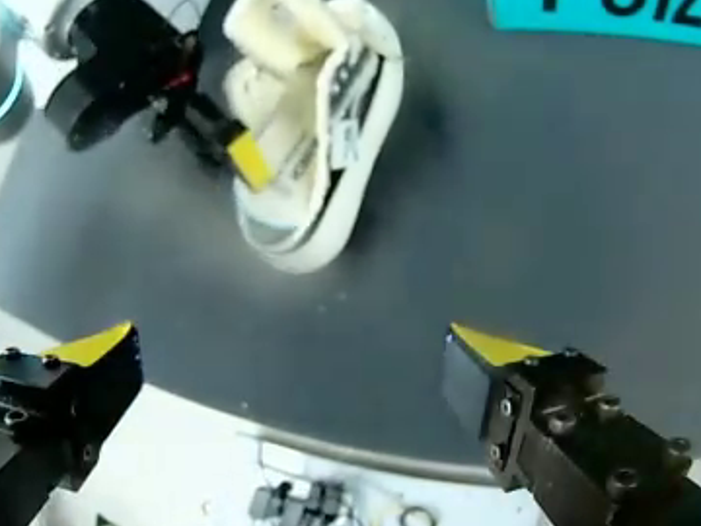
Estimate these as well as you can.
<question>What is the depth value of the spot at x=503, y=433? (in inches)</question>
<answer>The camera is 3 inches from the spot at x=503, y=433.</answer>
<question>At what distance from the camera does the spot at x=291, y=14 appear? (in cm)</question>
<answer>It's 27 centimeters away.</answer>
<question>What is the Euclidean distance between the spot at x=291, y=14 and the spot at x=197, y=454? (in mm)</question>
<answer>roughly 1173 millimeters</answer>
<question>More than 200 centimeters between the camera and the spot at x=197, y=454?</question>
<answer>no</answer>
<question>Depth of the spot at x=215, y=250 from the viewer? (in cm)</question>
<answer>About 36 centimeters.</answer>
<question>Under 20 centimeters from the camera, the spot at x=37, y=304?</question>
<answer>no</answer>
